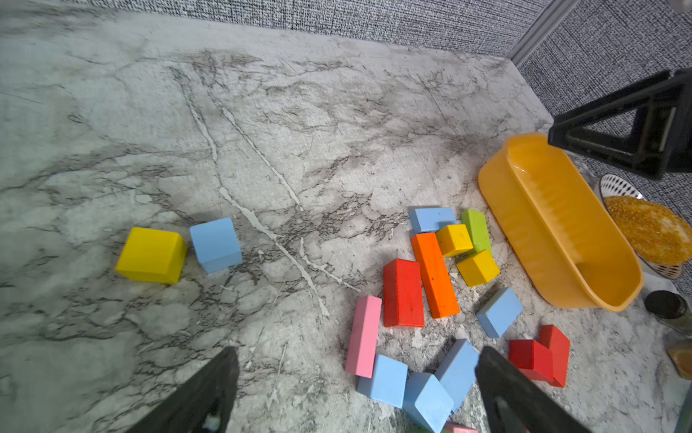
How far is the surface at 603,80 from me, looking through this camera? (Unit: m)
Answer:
roughly 0.559 m
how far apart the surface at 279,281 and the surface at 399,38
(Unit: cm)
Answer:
roughly 49.4 cm
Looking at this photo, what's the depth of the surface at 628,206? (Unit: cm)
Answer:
roughly 42.3 cm
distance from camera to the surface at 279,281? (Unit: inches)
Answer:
roughly 8.5 in
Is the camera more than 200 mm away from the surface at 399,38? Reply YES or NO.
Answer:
YES
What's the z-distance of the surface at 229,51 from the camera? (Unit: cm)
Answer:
roughly 29.8 cm
